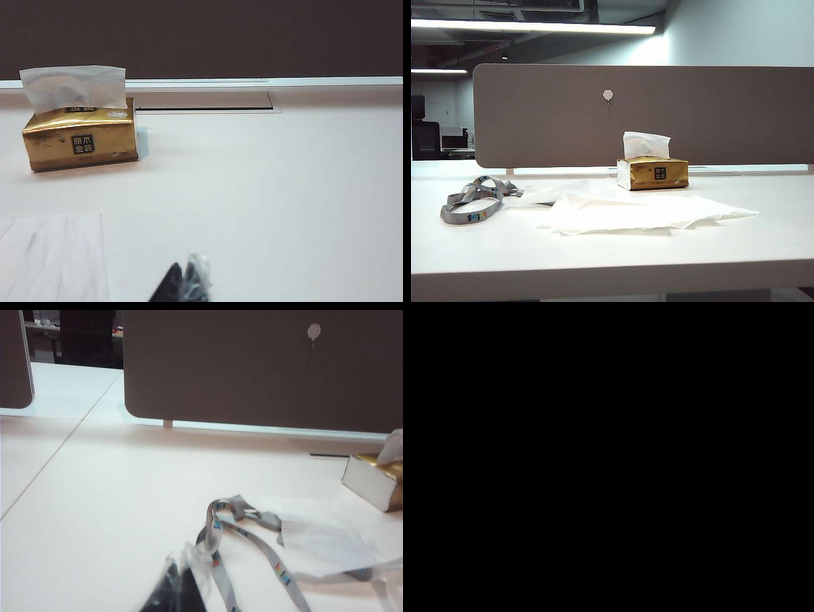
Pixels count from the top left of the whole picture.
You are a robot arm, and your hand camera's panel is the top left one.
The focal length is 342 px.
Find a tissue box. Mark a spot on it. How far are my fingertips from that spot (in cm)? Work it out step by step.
Where the fingertips would meet: pixel (185, 269), depth: about 9.6 cm
Tissue box: pixel (80, 144), depth: about 44.4 cm
Forward = object depth - fingertip depth = 44.4 - 9.6 = 34.8 cm
Right of the fingertips: about -16.7 cm
Down from the fingertips: about -2.5 cm
Distance = sqrt(forward^2 + right^2 + down^2) = sqrt(34.8^2 + (-16.7)^2 + (-2.5)^2) = 38.7 cm
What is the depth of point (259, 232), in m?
0.344
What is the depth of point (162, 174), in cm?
44.2
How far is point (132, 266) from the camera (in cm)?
30.6
